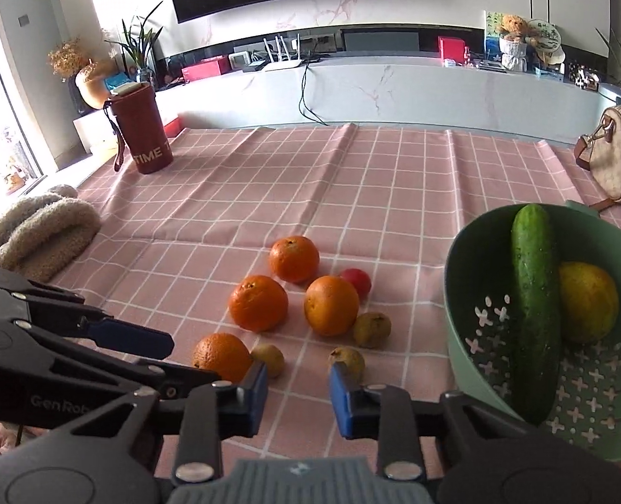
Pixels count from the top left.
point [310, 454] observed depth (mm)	190
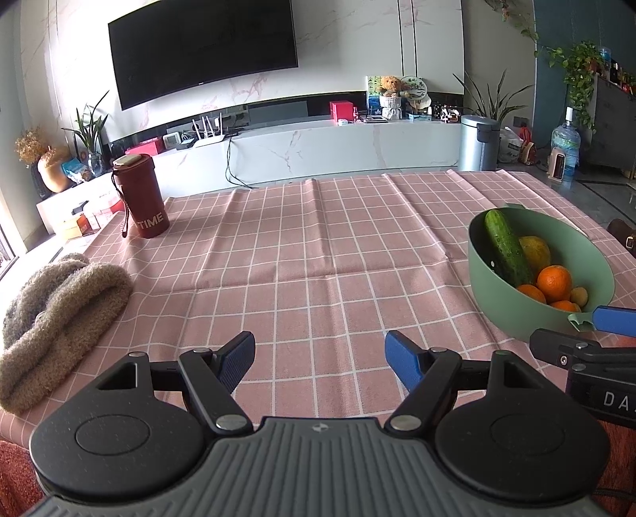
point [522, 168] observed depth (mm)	1717
